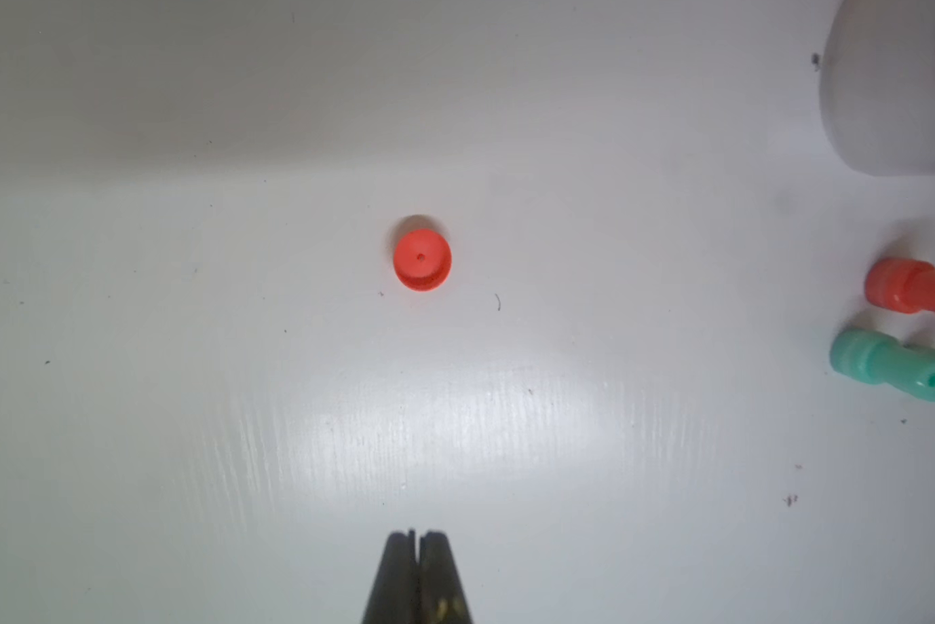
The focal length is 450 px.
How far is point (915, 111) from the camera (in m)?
0.186
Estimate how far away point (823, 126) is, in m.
0.221
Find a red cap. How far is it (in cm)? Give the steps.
Pixel: (422, 256)
Edge pixels: (422, 229), (422, 290)
Size in pixels = 290 - 229 = 61 px
Physical size ≈ 2.6 cm
Depth = focal length · physical size / size in pixels = 450 · 2.6 / 61 = 19.2 cm
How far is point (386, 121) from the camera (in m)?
0.195
